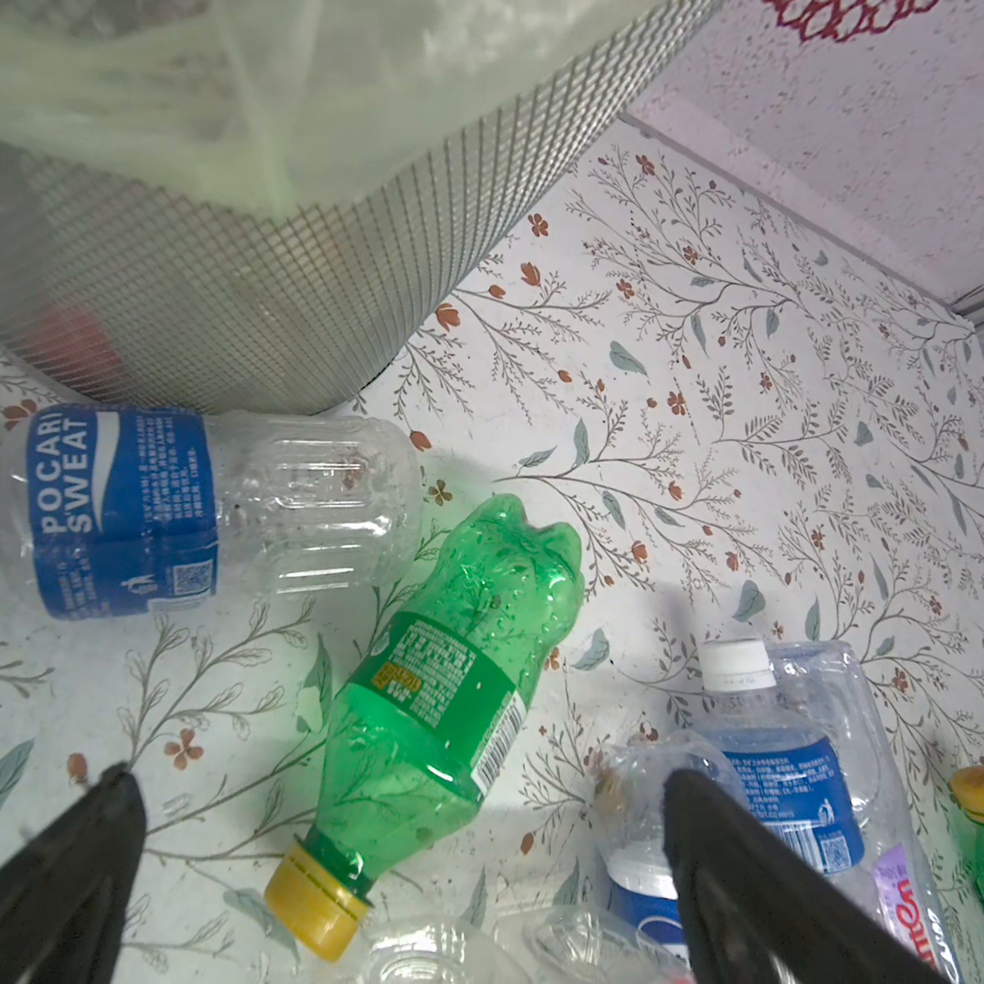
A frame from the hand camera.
(1) Relative distance to fingertips: is the green bottle located at column 432, row 705 or the blue-labelled bottle located at column 125, row 510 closer? Tell me briefly.
Solution: The closer one is the green bottle.
